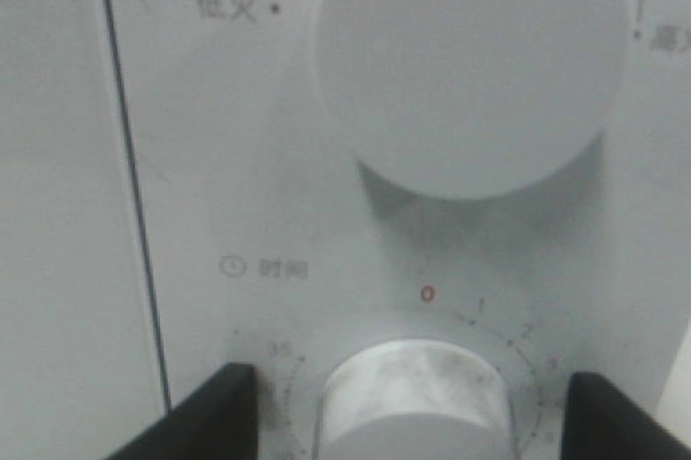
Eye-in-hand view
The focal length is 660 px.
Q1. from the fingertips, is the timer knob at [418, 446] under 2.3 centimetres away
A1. Yes

